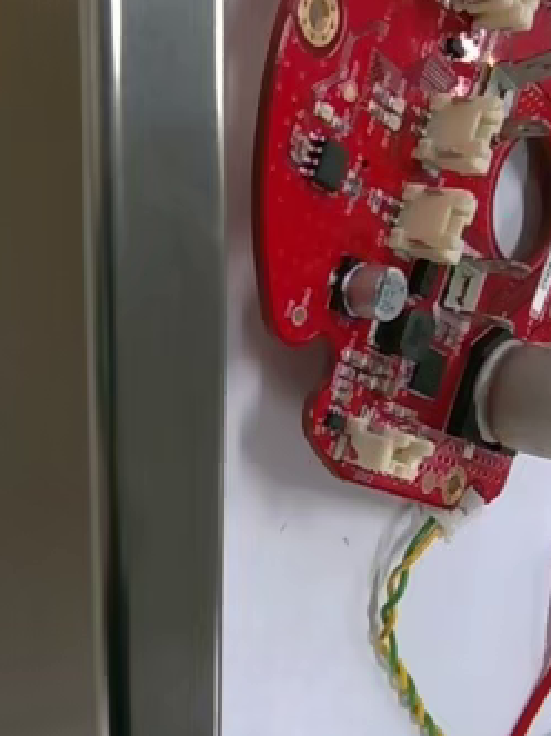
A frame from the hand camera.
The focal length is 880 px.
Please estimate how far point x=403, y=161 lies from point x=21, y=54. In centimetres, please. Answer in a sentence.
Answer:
Point x=21, y=54 lies at a distance from point x=403, y=161 of about 6.5cm.
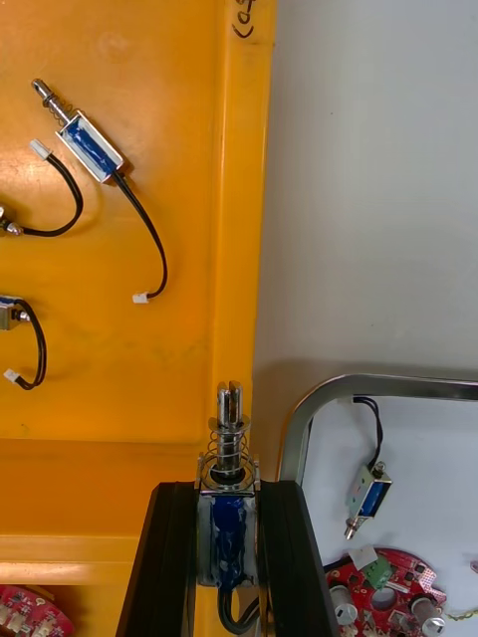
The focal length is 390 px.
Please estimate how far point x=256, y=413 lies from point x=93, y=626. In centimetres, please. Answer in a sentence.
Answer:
Point x=93, y=626 lies at a distance from point x=256, y=413 of about 20.4cm.
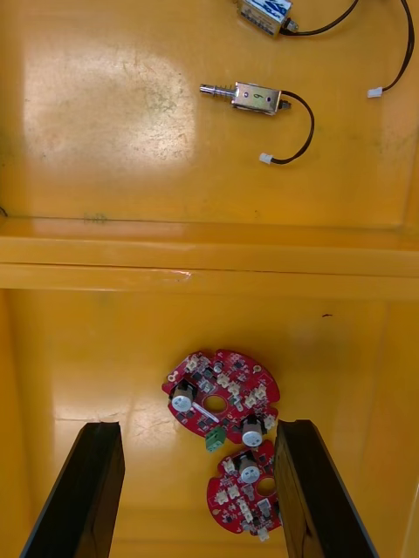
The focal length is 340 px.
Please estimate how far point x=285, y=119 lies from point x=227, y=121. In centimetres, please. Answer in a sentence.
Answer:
Point x=227, y=121 lies at a distance from point x=285, y=119 of about 4.0cm.
